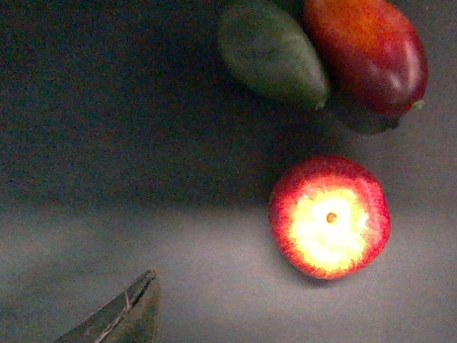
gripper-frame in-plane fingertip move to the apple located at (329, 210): Right by 2 centimeters, down by 5 centimeters.
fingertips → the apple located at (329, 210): 13 centimeters.
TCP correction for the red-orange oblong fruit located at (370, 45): Right by 5 centimeters, up by 3 centimeters.
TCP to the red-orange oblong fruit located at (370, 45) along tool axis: 21 centimeters.
